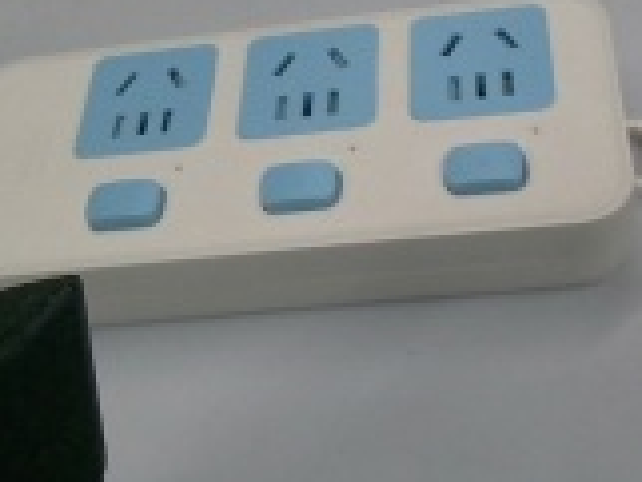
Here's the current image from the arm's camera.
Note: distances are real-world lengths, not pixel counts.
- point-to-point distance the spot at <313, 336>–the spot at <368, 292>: 18mm
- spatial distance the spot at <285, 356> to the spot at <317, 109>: 60mm
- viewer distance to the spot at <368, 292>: 206mm
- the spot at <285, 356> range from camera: 211mm
